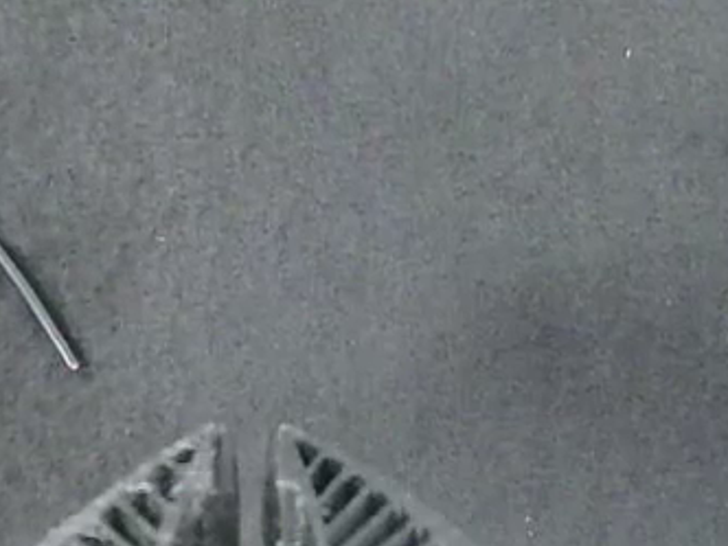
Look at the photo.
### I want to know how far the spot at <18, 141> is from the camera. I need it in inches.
8.4 inches from the camera.

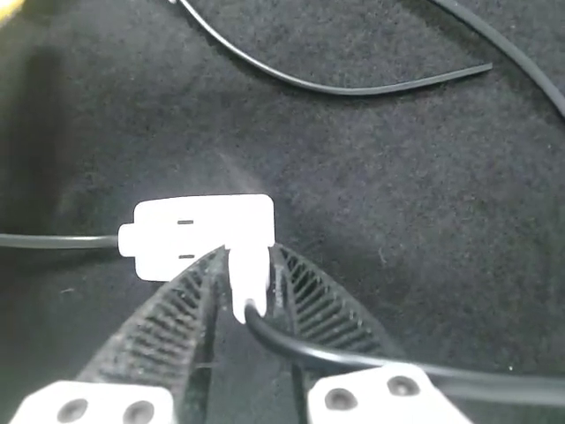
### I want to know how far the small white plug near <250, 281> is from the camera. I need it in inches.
4.6 inches from the camera.

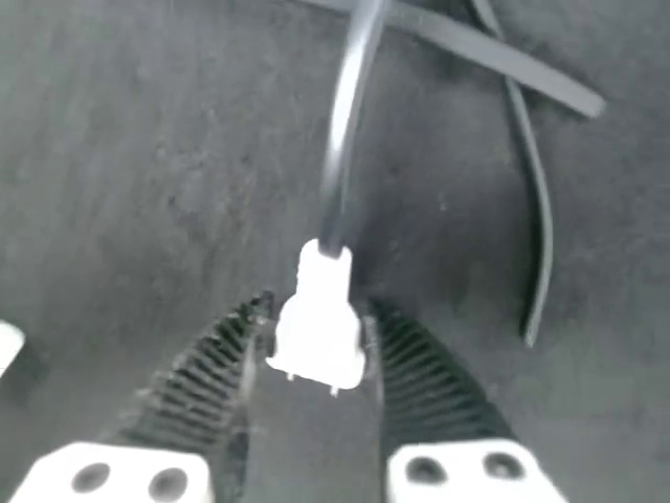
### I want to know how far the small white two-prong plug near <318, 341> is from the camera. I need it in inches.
4.5 inches from the camera.

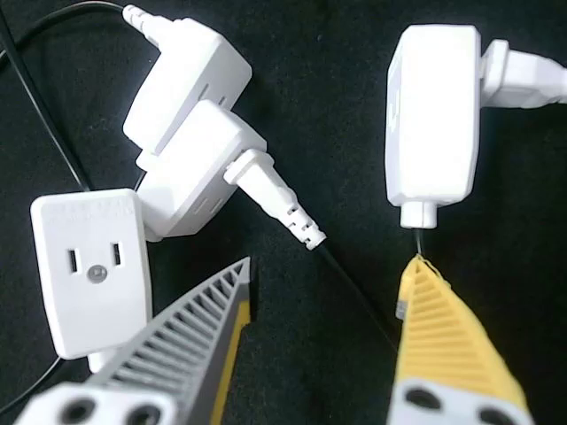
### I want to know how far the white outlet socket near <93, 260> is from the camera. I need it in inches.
4.7 inches from the camera.

